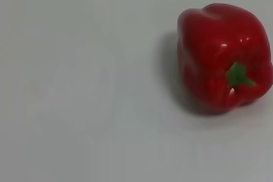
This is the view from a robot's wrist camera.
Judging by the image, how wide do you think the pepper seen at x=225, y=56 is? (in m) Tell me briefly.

To grasp the pepper seen at x=225, y=56, the gripper must open about 0.073 meters.

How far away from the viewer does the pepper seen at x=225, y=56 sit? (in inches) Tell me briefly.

The range from the camera to the pepper seen at x=225, y=56 is 16.5 inches.

